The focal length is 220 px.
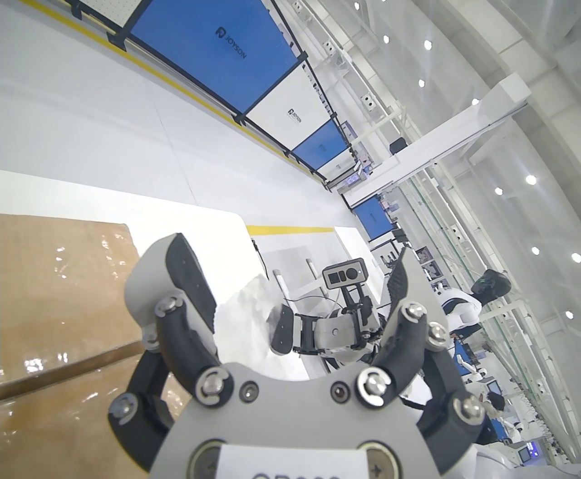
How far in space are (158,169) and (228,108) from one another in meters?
1.678

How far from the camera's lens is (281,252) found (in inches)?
85.20

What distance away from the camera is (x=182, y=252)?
8.8 centimetres

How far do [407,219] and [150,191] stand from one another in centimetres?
752.1

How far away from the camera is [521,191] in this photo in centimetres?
574.4

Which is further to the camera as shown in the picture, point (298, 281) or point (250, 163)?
point (250, 163)

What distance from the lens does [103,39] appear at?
4.470ft

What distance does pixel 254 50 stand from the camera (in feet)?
6.770

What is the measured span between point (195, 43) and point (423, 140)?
239.47 inches

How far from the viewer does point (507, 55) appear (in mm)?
4425

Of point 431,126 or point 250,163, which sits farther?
point 431,126

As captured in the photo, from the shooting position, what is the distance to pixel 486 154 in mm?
6335

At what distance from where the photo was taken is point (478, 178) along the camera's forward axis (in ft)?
21.481

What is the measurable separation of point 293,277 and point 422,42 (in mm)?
7675

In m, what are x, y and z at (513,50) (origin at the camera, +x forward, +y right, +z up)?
(4.345, 5.132, 4.476)

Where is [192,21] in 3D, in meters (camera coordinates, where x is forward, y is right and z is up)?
(1.615, -0.838, 1.761)

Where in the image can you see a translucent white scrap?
(244, 308)

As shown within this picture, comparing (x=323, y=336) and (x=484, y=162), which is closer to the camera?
(x=323, y=336)
